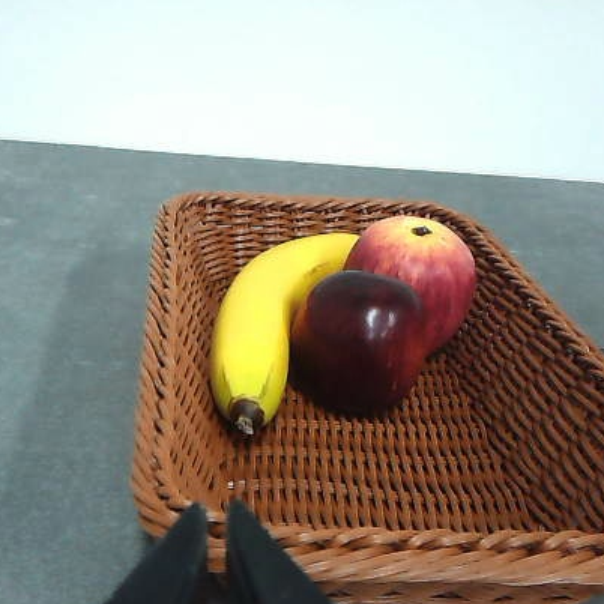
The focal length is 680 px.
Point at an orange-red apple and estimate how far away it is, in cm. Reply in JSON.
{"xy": [419, 268], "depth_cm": 33.9}
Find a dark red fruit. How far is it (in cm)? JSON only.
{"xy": [359, 340], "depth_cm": 30.4}
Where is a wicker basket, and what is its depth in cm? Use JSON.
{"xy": [178, 374], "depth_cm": 26.7}
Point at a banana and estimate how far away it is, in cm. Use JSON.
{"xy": [259, 319], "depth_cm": 32.6}
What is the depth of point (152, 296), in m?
0.314
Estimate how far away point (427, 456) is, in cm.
31.0
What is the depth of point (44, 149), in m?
0.694
